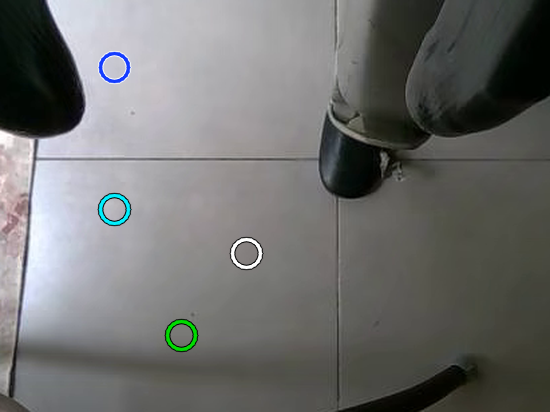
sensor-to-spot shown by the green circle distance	609 millimetres
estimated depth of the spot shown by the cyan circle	625 millimetres
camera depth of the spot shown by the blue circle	633 millimetres
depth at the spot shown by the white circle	615 millimetres
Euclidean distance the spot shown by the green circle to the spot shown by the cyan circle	160 millimetres
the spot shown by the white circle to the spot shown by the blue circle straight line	269 millimetres
